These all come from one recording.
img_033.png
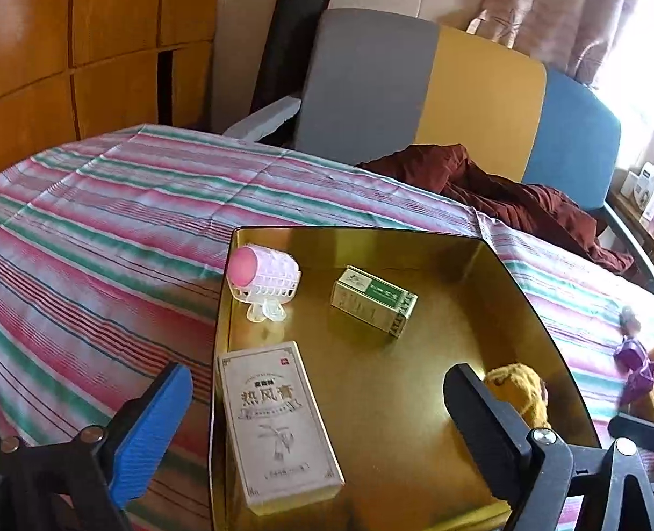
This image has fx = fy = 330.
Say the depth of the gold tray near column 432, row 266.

37 cm

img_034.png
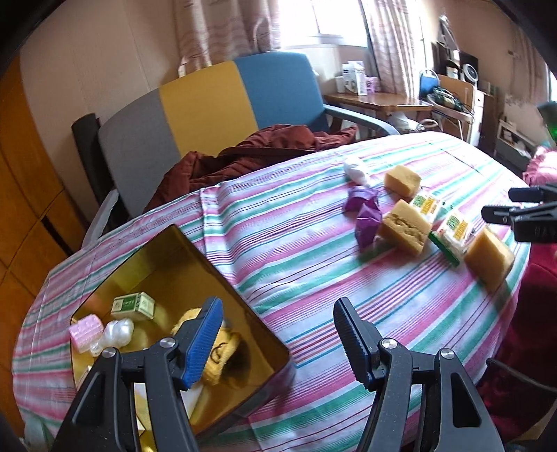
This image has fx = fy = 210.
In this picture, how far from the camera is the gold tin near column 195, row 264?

32 cm

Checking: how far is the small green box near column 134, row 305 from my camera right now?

25 cm

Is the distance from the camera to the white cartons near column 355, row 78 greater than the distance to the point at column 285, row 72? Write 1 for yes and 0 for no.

1

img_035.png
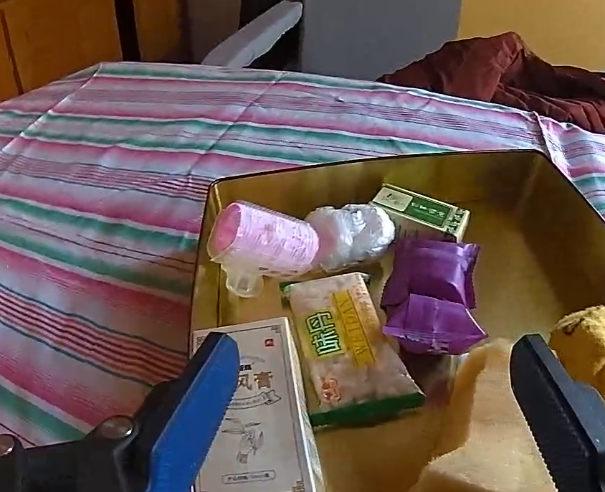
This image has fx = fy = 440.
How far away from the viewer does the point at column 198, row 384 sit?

10 cm

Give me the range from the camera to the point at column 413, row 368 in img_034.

6 cm

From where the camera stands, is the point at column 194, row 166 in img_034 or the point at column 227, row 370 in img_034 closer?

The point at column 227, row 370 in img_034

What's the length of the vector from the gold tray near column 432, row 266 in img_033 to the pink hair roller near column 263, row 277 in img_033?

21 cm

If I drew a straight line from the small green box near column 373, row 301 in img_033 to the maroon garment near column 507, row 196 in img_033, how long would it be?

51 cm

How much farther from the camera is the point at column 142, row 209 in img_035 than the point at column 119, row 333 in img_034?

17 cm

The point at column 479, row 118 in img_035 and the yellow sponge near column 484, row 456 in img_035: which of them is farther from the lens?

The point at column 479, row 118 in img_035

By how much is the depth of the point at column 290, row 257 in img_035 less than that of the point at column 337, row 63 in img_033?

62 cm

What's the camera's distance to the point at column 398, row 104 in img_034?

82 cm

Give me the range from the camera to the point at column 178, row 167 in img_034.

57 cm

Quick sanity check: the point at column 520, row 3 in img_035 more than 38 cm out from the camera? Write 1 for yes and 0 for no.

1

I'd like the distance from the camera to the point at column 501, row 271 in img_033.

32 cm

